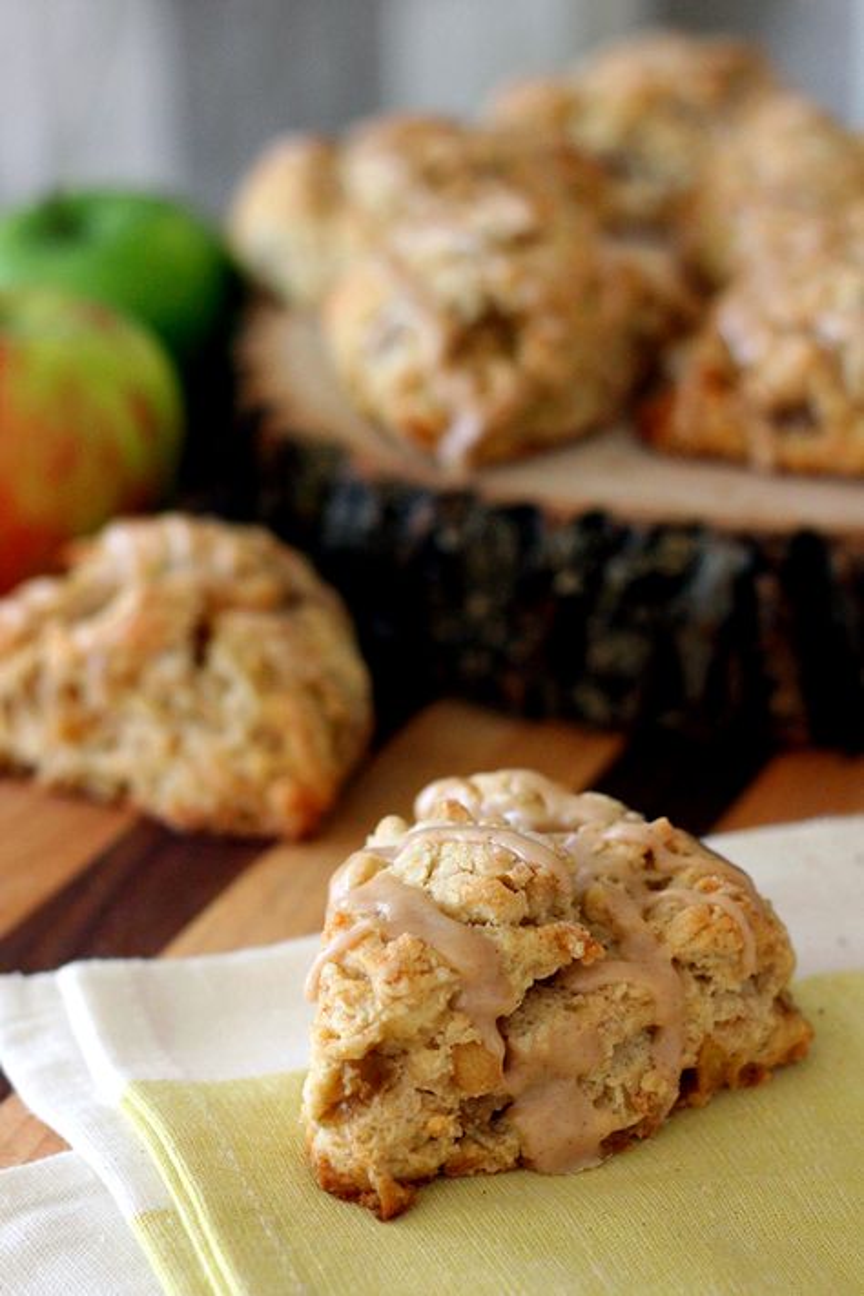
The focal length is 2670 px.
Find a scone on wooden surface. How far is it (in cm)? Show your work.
Location: (531, 987)
Edges: (312, 1059), (771, 910)
Span in pixels = sqrt((771 - 312)**2 + (1059 - 910)**2) = 483 px
Physical span ~ 8.5 cm
Distance = focal length * physical span / span in pixels = 2670 * 8.5 / 483 = 47.0 cm
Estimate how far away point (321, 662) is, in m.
0.642
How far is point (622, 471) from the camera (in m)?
0.665
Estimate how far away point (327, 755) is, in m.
0.623
